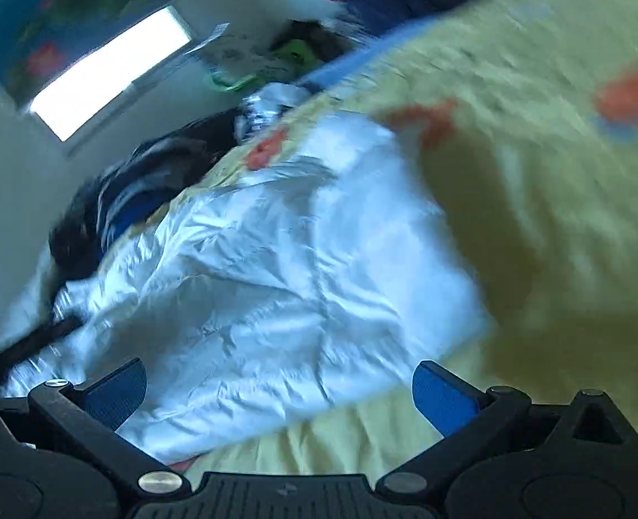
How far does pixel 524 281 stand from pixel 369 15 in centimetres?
149.0

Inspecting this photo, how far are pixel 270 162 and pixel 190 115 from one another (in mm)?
1954

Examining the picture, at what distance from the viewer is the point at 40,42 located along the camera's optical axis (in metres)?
1.68

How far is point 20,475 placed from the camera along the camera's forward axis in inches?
1.86

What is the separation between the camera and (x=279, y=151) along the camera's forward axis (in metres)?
0.59

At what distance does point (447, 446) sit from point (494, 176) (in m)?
0.22

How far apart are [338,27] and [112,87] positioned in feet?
4.46

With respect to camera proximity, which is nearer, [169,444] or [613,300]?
[613,300]

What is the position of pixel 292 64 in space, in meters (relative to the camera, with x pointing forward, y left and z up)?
(2.221, 0.134, 1.124)

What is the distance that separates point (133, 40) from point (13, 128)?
89.1 cm

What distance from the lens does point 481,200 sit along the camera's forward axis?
0.24m

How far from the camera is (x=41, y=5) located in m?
1.64

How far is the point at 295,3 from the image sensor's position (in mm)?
2377

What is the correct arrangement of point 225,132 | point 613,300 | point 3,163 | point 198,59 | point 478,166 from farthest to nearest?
point 198,59 > point 3,163 > point 225,132 > point 478,166 > point 613,300

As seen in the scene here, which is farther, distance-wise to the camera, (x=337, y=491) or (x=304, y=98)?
(x=304, y=98)

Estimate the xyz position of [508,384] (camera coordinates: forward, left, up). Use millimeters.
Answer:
(148, -76, -49)

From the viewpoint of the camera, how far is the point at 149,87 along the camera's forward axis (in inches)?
83.59

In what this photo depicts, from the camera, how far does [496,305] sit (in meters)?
0.18

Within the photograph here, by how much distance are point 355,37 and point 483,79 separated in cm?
129.6

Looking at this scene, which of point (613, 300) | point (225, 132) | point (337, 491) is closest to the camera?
point (337, 491)

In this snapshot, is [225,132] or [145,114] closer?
[225,132]

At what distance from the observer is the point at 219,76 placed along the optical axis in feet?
6.77

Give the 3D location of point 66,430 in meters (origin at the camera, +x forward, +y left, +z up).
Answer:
(0.064, 0.047, -0.033)
